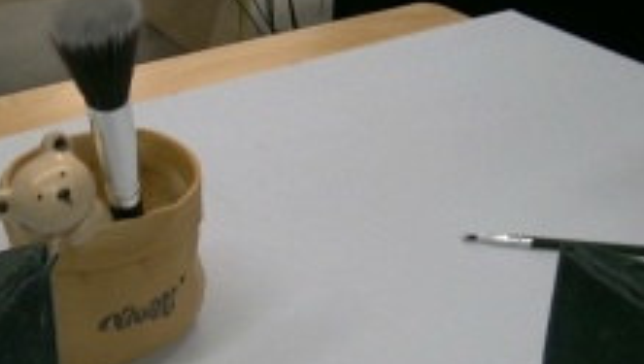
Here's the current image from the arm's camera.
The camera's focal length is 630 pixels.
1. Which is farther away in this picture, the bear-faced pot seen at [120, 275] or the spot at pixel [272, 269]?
spot at pixel [272, 269]
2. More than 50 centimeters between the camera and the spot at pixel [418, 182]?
no
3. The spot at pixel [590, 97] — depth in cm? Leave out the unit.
54
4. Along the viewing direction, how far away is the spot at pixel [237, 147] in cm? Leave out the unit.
41
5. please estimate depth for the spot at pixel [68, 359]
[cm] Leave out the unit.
24
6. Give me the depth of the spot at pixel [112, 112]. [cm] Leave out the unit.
19
